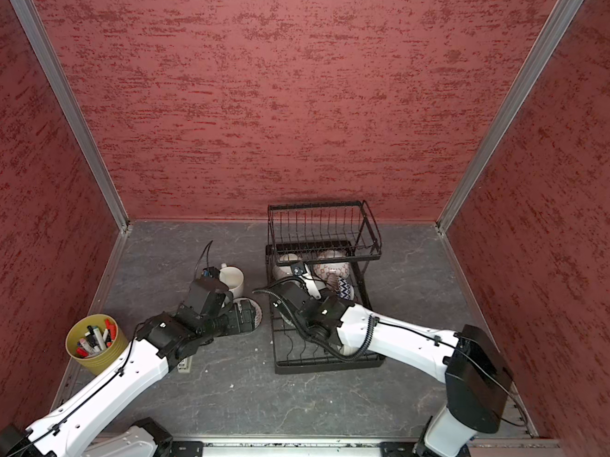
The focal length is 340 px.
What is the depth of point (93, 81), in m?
0.887
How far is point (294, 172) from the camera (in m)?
1.095
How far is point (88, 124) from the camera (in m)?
0.979
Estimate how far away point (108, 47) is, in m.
0.820
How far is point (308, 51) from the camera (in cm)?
82.0
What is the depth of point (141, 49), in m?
0.822
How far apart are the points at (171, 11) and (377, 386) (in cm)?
102.7
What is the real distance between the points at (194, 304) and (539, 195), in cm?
87.8
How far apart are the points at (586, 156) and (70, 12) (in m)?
1.188
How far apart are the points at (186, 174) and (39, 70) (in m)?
0.448
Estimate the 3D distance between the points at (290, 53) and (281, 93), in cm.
10.0
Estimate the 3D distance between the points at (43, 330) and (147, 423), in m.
0.390
